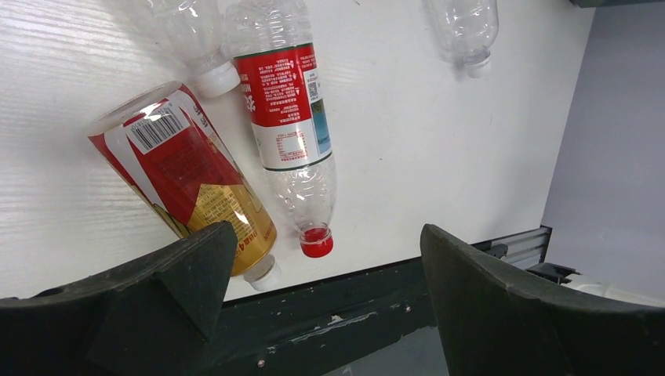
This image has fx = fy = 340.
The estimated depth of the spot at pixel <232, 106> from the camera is 0.290 meters.
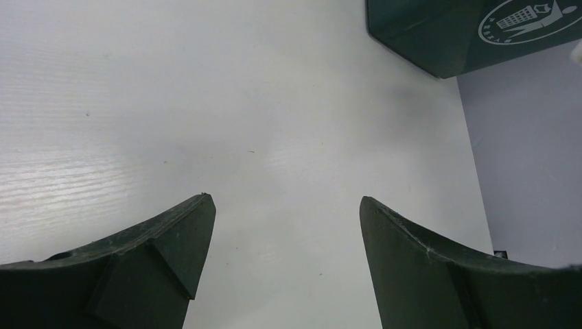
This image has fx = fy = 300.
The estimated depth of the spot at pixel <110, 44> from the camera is 0.255 meters.
